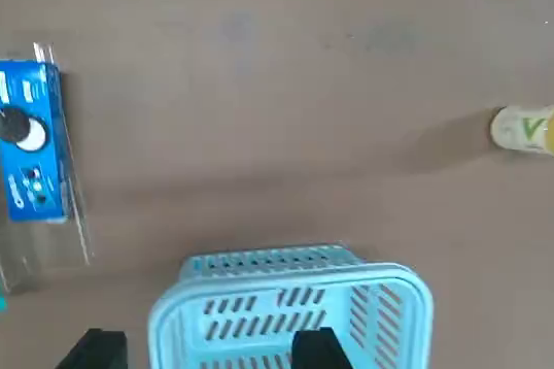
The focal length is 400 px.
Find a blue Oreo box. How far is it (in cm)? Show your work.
Position in the image: (25, 88)
Edge pixels: (22, 61), (41, 220)
Apparent span = sqrt((41 - 22)**2 + (220 - 61)**2) = 160 px
True span ~ 17.5 cm
Depth = focal length * true span / apparent span = 400 * 17.5 / 160 = 43.8 cm
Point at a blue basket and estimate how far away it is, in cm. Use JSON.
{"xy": [221, 328], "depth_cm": 62.4}
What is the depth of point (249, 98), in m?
0.542
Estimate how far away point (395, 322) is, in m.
0.505
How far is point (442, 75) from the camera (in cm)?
56.8
